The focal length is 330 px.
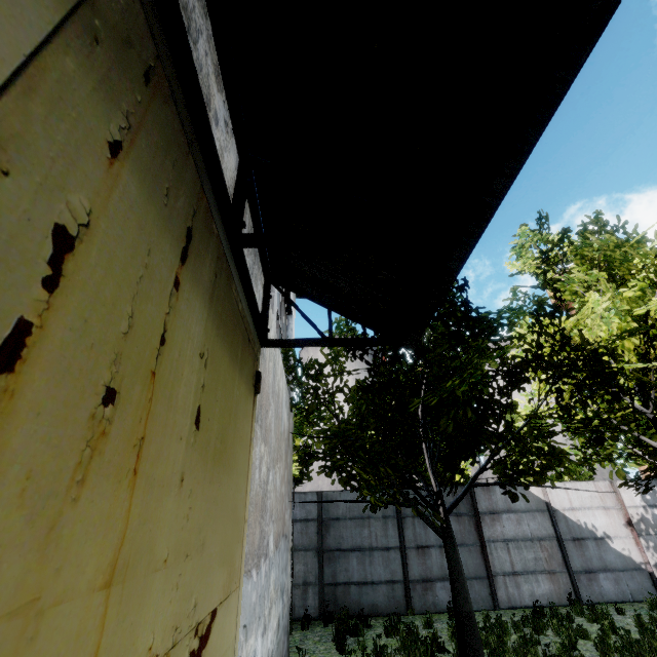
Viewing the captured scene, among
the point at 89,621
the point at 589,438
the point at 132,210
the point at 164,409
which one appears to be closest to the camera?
the point at 89,621

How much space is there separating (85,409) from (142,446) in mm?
302

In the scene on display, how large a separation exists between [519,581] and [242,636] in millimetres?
13060

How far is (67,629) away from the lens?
69 centimetres

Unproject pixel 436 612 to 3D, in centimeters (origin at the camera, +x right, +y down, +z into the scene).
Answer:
(356, 934, 1080)

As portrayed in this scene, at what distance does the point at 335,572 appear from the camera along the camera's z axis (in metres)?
11.2

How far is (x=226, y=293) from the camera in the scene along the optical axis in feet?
6.59

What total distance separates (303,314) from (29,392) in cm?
302

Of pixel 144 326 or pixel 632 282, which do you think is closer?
pixel 144 326

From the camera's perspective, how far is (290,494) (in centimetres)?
769

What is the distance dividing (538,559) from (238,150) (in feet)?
50.9

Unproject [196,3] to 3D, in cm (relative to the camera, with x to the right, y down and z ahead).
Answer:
(-65, -160, 162)

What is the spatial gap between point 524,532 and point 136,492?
15.2 metres

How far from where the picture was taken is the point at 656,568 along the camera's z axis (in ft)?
38.2

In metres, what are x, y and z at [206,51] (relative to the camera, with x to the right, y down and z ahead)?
(-0.66, -1.49, 1.77)

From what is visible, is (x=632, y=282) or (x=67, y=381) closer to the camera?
(x=67, y=381)

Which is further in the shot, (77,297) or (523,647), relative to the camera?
(523,647)

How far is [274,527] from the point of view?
460cm

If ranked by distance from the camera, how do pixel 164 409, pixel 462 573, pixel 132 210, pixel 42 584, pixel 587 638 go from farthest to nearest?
1. pixel 587 638
2. pixel 462 573
3. pixel 164 409
4. pixel 132 210
5. pixel 42 584

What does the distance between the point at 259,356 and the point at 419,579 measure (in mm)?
12078

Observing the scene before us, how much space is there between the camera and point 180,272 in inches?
51.3

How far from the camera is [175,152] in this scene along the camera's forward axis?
127 cm

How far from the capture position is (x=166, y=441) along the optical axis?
3.83 feet
